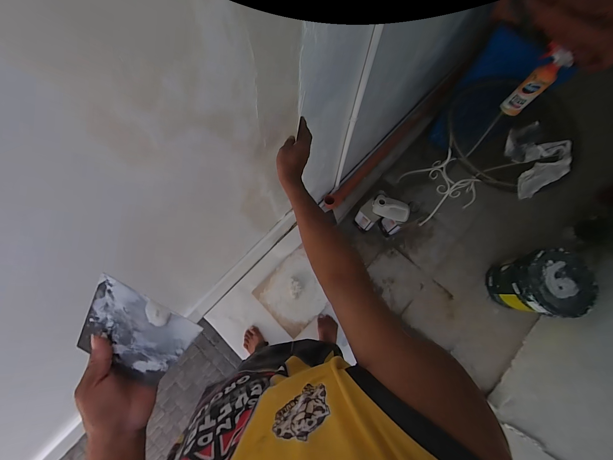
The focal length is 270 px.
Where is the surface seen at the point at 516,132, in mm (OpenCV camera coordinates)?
(792, -366, 1007)

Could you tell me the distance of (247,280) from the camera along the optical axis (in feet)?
4.638

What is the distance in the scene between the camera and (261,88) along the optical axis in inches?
19.08

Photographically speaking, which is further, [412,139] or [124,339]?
[412,139]

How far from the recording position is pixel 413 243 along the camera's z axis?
1550 millimetres

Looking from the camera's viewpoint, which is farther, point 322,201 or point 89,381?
point 322,201

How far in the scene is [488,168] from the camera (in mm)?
1163

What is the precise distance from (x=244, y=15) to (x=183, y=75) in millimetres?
115

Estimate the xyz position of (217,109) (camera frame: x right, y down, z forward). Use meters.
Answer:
(-0.149, -0.201, 0.445)

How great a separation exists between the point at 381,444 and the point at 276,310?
49.37 inches

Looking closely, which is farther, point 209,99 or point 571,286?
point 571,286

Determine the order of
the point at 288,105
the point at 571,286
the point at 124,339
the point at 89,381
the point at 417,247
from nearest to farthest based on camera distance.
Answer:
the point at 89,381
the point at 124,339
the point at 288,105
the point at 571,286
the point at 417,247

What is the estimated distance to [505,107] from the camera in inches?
40.42

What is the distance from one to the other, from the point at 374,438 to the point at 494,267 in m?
1.547

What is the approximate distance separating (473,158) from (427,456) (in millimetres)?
1381

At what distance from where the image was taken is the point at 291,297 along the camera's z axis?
4.581 feet

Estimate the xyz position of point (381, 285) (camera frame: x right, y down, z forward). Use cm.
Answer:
(42.9, 31.5, 152.8)

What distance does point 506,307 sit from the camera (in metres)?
1.392

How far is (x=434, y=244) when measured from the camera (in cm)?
152.3

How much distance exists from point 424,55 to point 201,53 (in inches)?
43.52

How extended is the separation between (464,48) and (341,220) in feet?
3.444

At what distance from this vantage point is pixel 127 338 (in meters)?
0.353

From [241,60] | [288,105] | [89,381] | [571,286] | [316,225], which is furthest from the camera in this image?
[571,286]
